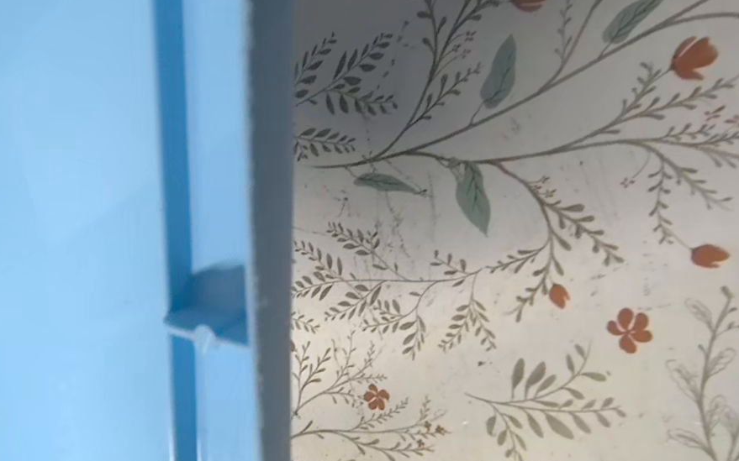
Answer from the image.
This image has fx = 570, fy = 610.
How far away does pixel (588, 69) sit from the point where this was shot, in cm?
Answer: 27.2 centimeters
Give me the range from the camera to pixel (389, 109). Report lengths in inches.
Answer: 12.4 inches
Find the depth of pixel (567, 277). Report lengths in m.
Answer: 0.270 meters
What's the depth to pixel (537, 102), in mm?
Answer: 281 millimeters
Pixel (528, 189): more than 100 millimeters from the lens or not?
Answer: yes
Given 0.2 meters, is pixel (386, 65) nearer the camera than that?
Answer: no
